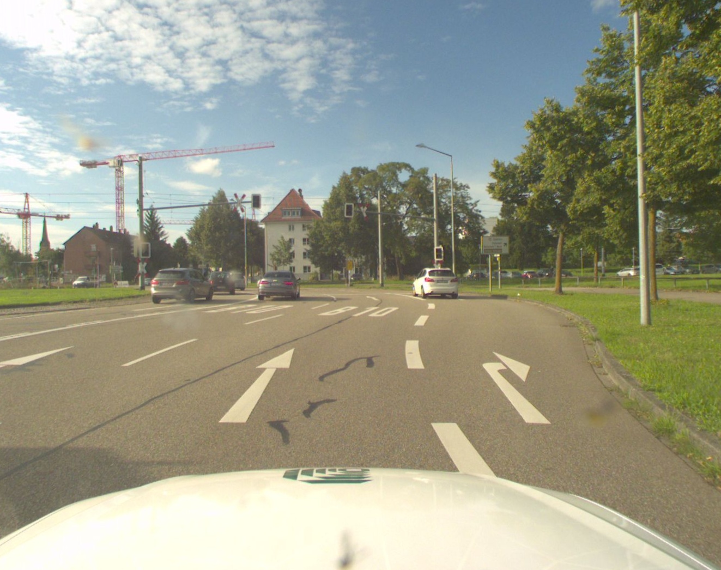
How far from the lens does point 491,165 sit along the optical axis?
2764cm

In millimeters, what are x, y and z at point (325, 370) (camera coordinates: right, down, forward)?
(-560, 1253, 7932)

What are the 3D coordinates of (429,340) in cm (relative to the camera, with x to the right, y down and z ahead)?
(138, 113, 1123)

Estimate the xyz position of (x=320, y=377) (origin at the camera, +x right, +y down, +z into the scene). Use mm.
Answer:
(-596, 1277, 7442)

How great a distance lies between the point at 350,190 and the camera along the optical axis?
53.1 meters

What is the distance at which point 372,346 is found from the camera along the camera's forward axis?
10364 mm

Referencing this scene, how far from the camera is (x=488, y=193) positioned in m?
28.3

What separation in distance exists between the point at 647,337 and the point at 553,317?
17.7 ft

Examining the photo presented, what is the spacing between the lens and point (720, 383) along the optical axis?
21.1 ft

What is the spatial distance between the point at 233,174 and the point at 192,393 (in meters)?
29.7

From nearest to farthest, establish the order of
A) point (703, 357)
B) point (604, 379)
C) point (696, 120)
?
point (604, 379) < point (703, 357) < point (696, 120)

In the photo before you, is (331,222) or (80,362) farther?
(331,222)

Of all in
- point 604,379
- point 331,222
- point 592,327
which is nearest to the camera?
point 604,379

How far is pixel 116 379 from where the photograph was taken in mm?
7141

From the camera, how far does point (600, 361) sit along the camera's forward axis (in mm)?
8812

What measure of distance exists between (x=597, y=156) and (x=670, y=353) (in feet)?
34.4

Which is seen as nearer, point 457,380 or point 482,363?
point 457,380

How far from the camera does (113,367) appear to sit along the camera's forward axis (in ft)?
26.4

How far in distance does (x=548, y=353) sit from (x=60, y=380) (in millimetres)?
7886

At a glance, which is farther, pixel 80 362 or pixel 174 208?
pixel 174 208

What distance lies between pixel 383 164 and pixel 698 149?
50786 mm

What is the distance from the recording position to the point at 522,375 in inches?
304

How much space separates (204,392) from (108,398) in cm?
114
